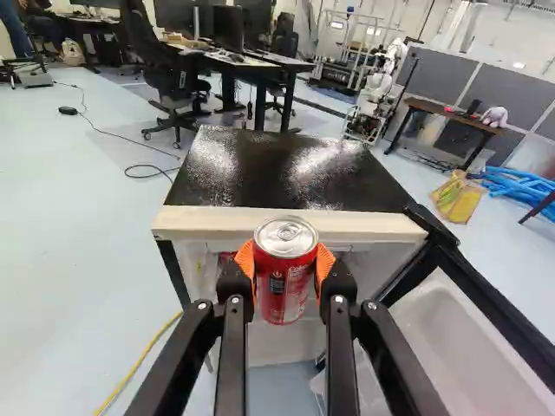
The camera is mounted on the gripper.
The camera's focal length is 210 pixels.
<question>Who's closer to the camera, the red drink can at 286,299 or point 72,373?</question>
<answer>the red drink can at 286,299</answer>
<question>Say how far the red drink can at 286,299 is from point 499,198.</question>
<answer>337.2 cm</answer>
<question>How far back from the lens is point 275,189?</question>
<answer>37.8 cm</answer>
<question>Please report the distance between the lens and point 233,287.</question>
<answer>12.5 cm</answer>
<question>need distance point 275,189 to point 263,126</question>
<answer>206.4 cm</answer>
<question>Along the viewing direction, how far away is point 445,67?</question>
<answer>245.3 cm</answer>
<question>From the camera, how far is point 499,198?</question>
<answer>236.6 cm</answer>
